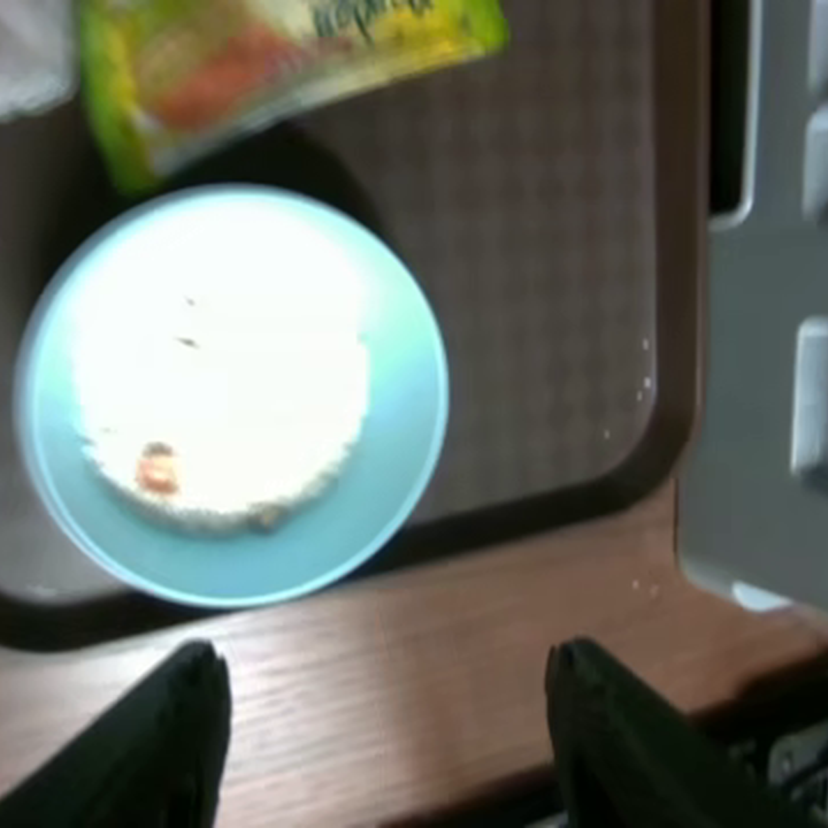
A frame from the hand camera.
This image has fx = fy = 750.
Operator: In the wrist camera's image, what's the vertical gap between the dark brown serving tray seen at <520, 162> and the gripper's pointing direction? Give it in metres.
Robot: 0.035 meters up.
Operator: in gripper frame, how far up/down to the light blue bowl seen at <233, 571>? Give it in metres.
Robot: 0.075 meters down.
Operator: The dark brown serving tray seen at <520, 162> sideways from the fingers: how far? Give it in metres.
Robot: 0.052 meters to the right.
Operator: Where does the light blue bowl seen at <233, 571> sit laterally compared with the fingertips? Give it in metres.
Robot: 0.046 meters to the left.
